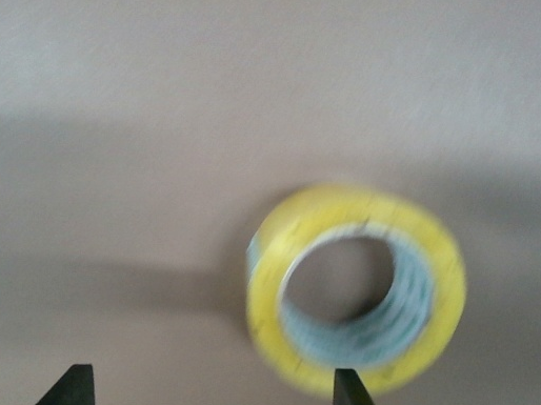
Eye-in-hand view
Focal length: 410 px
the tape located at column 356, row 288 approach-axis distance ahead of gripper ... 8.9 centimeters.
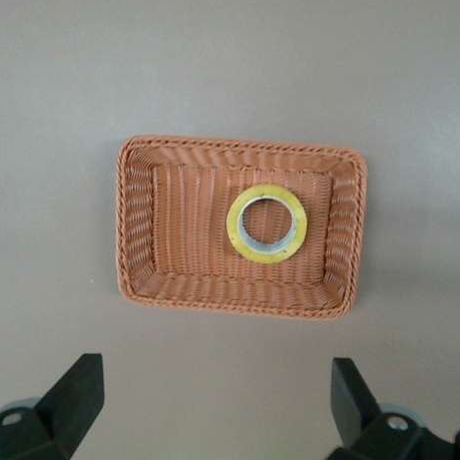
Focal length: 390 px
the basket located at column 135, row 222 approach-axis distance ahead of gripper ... 42.1 centimeters.
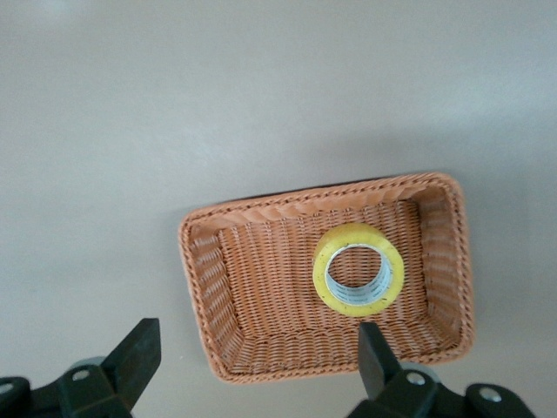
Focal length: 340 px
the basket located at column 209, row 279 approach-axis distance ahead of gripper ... 28.5 centimeters.
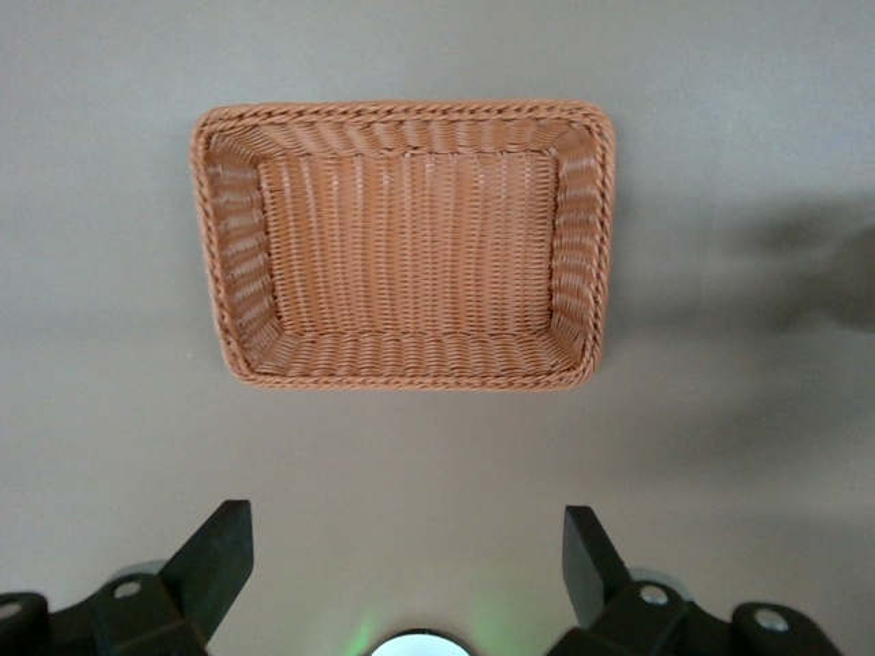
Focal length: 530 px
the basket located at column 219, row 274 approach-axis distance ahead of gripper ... 30.8 centimeters.
